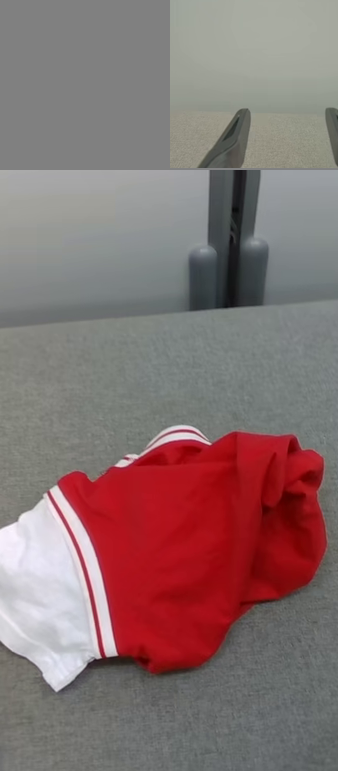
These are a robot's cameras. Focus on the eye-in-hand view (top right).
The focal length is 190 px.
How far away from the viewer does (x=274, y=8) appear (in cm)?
59.7

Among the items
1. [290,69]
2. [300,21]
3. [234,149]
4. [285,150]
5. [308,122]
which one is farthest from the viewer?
[290,69]

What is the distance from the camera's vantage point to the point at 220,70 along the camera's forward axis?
2.265 feet

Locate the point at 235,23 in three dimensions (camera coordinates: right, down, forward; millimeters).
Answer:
(-54, -185, 627)

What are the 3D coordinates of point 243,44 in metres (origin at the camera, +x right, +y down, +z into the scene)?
(-0.028, -0.127, 0.648)

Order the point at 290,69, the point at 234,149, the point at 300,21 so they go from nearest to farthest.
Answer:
the point at 234,149
the point at 300,21
the point at 290,69

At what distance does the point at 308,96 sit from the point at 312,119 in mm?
305

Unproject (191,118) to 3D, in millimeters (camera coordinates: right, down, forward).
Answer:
(-127, 74, 426)

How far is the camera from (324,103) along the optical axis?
27.49 inches

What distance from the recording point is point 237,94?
0.72 m

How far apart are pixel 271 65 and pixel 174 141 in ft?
1.34

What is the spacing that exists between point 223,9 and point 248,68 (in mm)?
195

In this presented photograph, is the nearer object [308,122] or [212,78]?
[308,122]

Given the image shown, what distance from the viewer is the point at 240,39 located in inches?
25.28

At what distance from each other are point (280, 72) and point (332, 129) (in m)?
0.59

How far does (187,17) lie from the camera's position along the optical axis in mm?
635

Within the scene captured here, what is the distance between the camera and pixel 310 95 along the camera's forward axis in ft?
2.28

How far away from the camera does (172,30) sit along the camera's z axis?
65.4 centimetres

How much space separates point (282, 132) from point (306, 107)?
38.9cm

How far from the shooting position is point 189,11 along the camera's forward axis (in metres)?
0.63

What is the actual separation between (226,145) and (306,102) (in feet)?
2.17

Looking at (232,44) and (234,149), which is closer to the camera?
(234,149)
